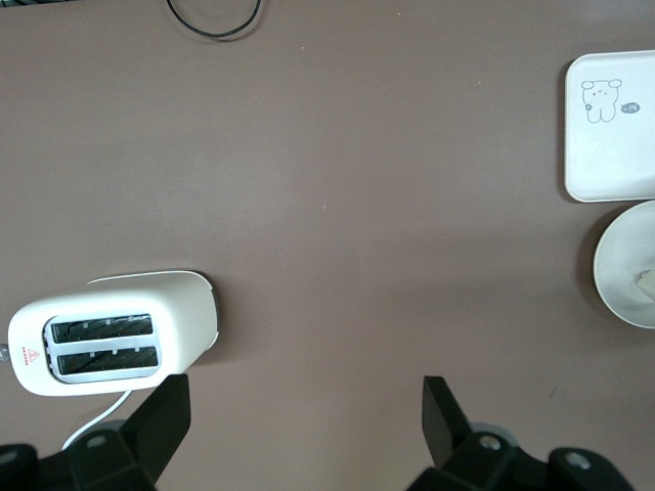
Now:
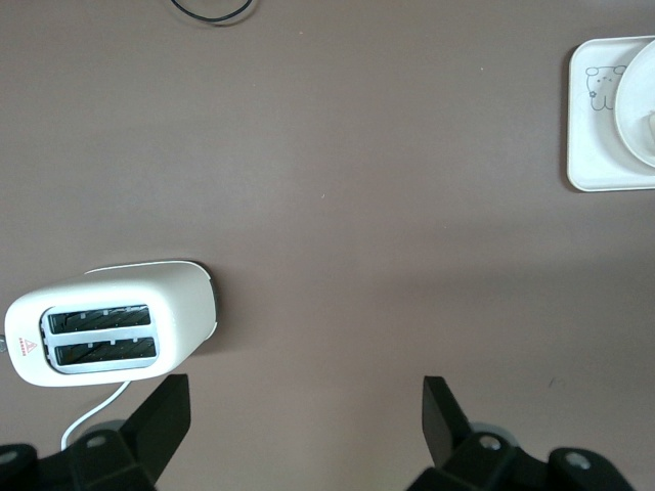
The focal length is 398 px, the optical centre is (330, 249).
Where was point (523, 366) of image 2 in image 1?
[524, 376]
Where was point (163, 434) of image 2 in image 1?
on the gripper
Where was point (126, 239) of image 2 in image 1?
[129, 250]
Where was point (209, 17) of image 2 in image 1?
[212, 33]
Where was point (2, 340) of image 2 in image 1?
[5, 349]
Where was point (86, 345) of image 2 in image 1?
[88, 354]
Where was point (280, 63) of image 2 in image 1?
[282, 77]
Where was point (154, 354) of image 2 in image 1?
[155, 363]
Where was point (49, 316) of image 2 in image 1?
[52, 325]
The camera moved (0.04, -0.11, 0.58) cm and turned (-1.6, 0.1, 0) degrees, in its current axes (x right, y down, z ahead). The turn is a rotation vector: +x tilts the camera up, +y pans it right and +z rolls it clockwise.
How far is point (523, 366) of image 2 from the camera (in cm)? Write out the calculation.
In image 1: (524, 376)
Lens distortion: small
With the camera's turn undone = (524, 376) rotated by (1.6, -0.1, 0) degrees = (522, 364)
Disparity in y = 364 − 366 = -2 px, too small to triangulate
Depth ≈ 65.2 cm
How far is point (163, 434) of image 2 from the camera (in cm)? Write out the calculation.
In image 1: it moves with the camera, so can't triangulate
Depth ≈ 12.8 cm
